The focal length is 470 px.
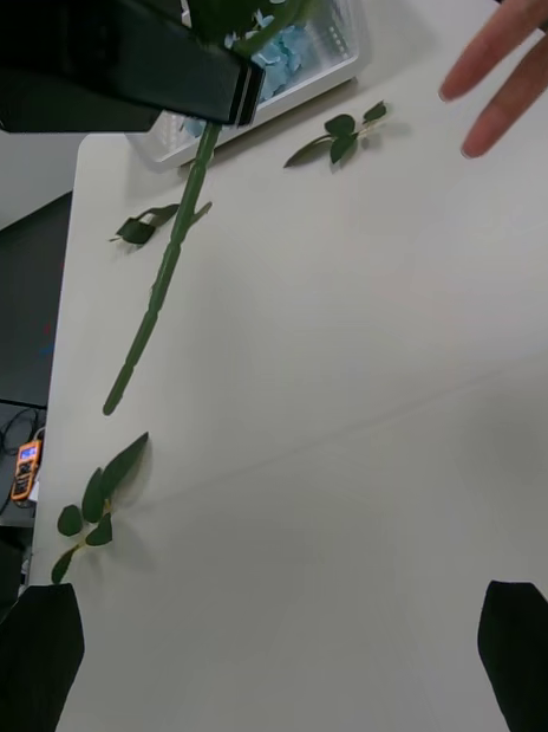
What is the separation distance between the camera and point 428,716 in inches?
10.98

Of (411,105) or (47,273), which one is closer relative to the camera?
(411,105)

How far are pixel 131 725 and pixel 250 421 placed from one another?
0.255 m

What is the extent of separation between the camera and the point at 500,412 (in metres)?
0.352

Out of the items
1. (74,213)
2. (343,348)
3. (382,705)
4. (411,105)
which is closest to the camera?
(382,705)

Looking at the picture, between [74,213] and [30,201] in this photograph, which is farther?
[30,201]

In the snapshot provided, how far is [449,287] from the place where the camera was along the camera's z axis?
0.426m

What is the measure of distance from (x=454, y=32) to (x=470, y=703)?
75.3cm

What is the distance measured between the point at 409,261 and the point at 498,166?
142mm

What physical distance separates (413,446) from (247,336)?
215 mm

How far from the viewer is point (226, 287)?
55.4 cm

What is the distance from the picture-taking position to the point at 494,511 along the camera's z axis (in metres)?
0.320

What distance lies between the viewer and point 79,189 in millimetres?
871

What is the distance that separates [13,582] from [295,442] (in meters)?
0.492

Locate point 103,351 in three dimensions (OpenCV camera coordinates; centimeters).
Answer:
(-21.7, -1.8, 58.9)

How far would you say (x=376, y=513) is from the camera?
13.83 inches

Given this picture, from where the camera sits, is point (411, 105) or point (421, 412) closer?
point (421, 412)

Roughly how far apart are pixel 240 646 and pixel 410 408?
22.5 centimetres

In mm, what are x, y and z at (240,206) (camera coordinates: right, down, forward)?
(-45, -216, 627)

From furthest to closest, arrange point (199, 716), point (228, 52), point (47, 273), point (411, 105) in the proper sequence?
point (47, 273) > point (411, 105) > point (199, 716) > point (228, 52)

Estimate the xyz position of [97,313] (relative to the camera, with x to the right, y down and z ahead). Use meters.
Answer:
(-0.243, -0.072, 0.637)

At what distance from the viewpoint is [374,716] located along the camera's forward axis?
0.948 feet

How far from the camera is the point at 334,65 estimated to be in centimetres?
63.1
